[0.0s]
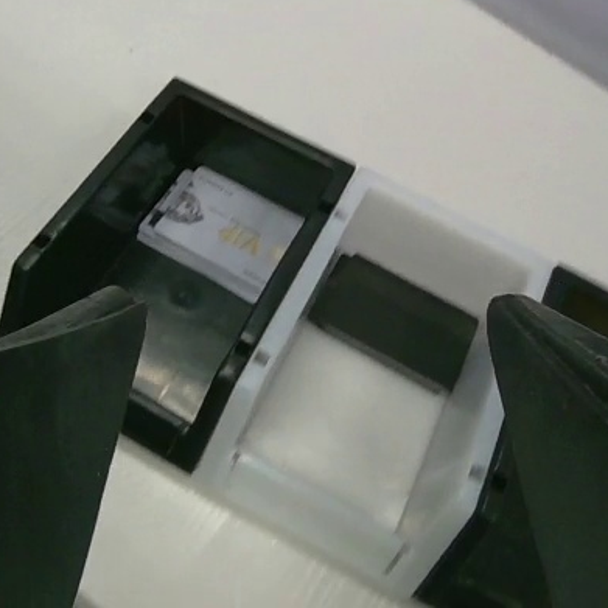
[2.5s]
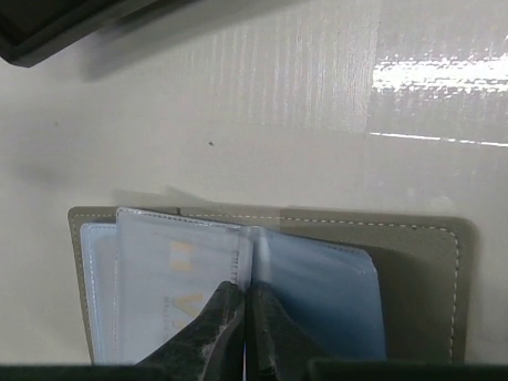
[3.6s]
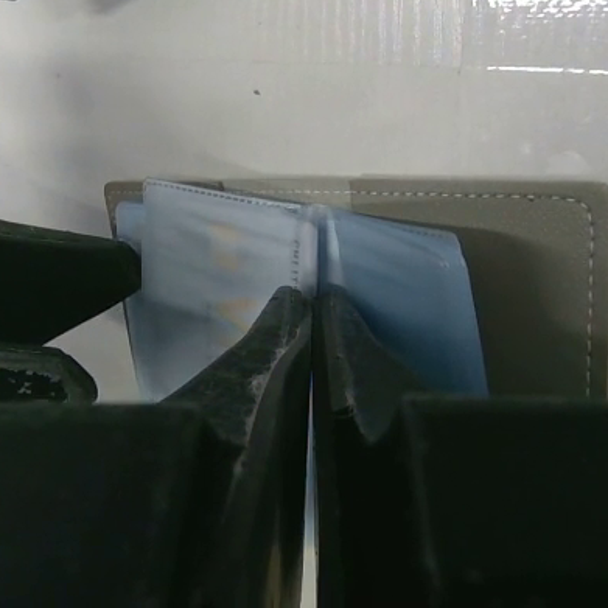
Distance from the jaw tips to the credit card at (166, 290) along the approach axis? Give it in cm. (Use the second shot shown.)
1.7 cm
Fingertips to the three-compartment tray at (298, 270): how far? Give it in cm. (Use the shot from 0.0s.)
16.3 cm
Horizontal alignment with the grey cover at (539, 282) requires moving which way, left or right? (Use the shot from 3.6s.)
right
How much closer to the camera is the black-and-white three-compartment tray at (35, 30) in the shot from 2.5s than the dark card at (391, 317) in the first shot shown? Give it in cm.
21.9 cm
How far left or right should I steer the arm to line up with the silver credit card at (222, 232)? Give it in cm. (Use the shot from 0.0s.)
left by 6.2 cm
